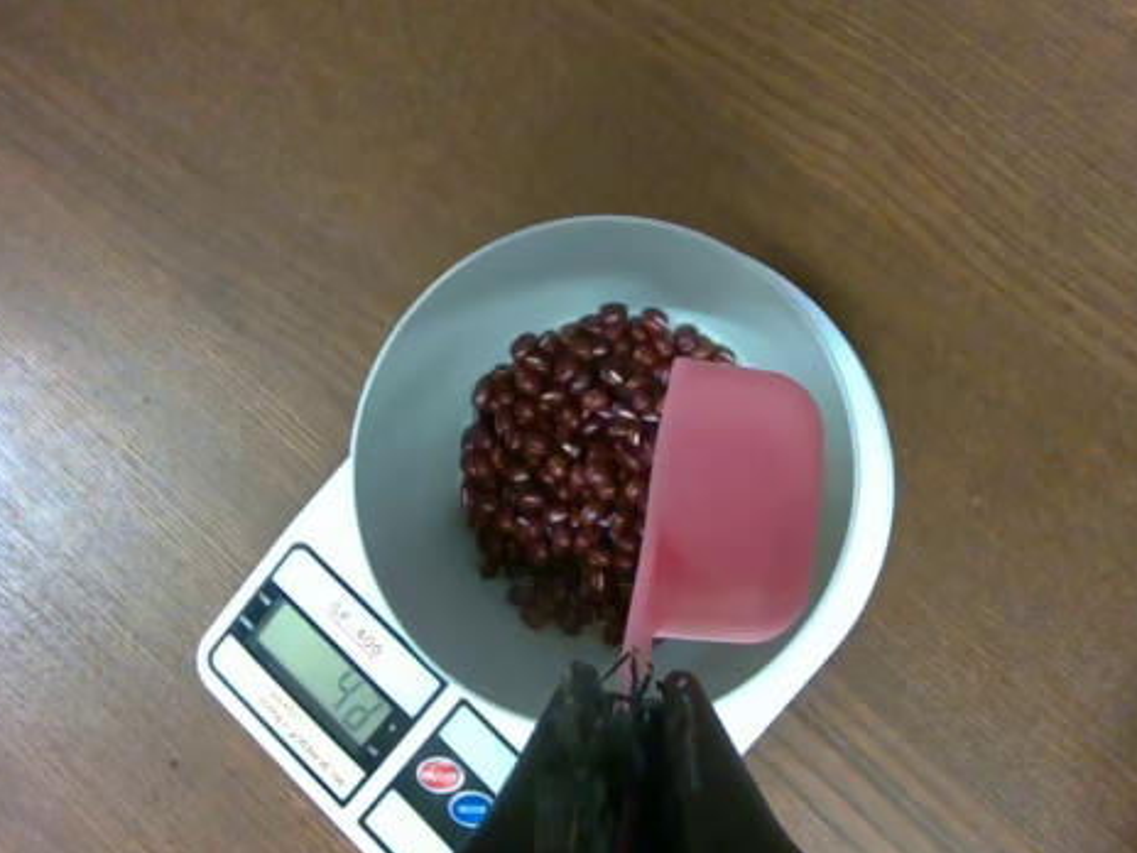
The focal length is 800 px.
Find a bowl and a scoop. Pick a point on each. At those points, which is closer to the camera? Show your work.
Bowl: pixel (572, 263), depth ~ 20.5 cm
Scoop: pixel (726, 564), depth ~ 11.1 cm
Depths: 11.1 < 20.5
Closer to the camera: scoop
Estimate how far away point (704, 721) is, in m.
0.08
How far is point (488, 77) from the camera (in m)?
0.29
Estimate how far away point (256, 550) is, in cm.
28.1
